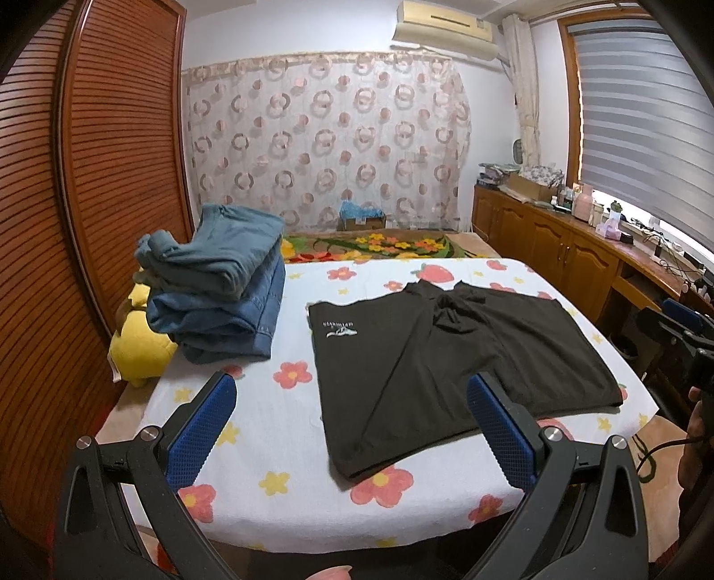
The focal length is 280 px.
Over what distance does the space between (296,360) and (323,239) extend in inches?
44.60

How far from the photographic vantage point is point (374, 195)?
2069 millimetres

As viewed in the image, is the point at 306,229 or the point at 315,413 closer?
the point at 315,413

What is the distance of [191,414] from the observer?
0.076 m

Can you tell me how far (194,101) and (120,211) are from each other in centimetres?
163.9

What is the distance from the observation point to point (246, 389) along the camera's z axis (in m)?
0.287

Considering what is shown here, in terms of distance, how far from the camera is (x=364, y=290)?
473 mm

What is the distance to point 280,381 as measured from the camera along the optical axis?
0.302 metres

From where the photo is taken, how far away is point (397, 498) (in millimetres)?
184

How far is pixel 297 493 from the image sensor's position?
18.8cm

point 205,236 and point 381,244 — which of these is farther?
point 381,244

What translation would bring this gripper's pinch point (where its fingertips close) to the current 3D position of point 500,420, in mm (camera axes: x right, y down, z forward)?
(51, 5, -54)

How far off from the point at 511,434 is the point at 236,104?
2.342 meters

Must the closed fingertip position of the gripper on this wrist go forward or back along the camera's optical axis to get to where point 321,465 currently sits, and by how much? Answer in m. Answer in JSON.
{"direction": "forward", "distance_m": 0.083}

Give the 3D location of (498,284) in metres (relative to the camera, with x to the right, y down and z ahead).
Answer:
(0.288, -0.032, 0.483)

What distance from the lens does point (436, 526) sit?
0.158 meters

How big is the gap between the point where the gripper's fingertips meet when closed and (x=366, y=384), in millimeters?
170

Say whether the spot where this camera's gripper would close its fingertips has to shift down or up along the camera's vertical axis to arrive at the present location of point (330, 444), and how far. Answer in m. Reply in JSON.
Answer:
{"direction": "down", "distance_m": 0.096}

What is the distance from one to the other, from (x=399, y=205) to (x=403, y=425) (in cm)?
209.8

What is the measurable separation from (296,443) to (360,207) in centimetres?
205.3

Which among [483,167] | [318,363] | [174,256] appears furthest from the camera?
[483,167]

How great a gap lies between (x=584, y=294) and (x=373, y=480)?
62.45 inches

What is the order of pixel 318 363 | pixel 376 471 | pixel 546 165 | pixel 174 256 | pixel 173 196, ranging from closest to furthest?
1. pixel 376 471
2. pixel 174 256
3. pixel 318 363
4. pixel 173 196
5. pixel 546 165

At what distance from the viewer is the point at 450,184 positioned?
80.24 inches

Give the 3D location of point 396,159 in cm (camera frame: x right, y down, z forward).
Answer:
(36.5, -109.5, 193.4)

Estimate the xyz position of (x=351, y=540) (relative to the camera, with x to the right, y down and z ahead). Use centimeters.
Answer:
(0.2, 18.2, 15.3)

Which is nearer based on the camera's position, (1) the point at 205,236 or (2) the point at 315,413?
(2) the point at 315,413
